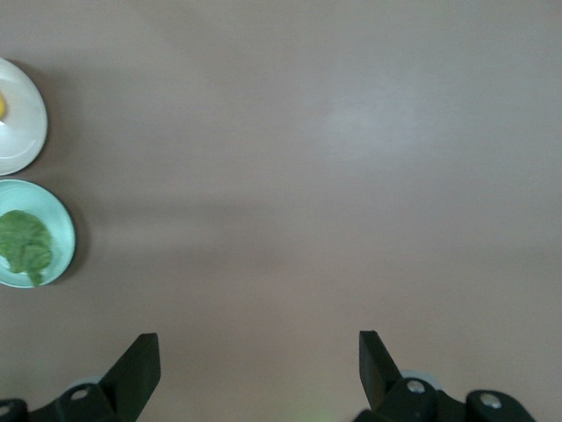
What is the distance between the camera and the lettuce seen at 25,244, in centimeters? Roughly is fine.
60
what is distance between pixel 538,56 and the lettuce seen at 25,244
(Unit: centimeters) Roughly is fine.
94
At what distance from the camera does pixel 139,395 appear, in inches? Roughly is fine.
5
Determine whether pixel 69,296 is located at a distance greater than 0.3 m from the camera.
Yes
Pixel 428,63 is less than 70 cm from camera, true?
Yes
